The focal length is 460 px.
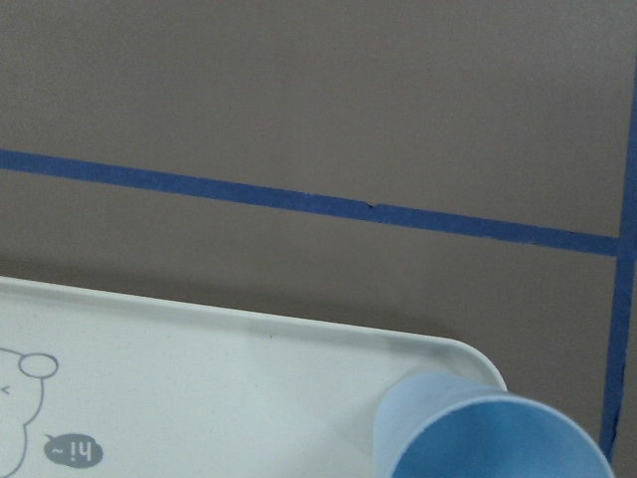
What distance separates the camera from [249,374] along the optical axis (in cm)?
22.6

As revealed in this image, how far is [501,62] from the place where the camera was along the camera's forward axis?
24.2 centimetres

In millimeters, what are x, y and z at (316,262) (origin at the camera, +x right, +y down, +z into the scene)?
(-2, 10, 233)

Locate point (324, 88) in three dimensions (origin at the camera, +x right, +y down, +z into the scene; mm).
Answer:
(3, -79, 239)

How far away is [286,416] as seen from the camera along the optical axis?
22.5 centimetres

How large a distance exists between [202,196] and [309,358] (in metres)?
0.096

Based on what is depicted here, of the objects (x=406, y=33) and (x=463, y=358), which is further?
(x=406, y=33)

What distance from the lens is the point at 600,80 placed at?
24.2cm

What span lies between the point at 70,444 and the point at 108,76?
0.183 metres

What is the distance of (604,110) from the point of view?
241 millimetres

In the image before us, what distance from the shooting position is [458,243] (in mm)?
235

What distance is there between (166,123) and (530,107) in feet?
0.615

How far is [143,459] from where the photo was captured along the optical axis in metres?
0.222

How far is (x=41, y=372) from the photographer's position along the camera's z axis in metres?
0.223

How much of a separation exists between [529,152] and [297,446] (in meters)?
0.188

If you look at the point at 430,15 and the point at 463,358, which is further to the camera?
the point at 430,15

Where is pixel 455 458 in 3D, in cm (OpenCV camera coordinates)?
(6.5, 10.3, 22.0)

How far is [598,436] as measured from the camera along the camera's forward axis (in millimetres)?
231

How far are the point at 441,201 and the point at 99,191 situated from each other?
17.3 cm

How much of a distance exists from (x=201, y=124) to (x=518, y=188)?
165 millimetres
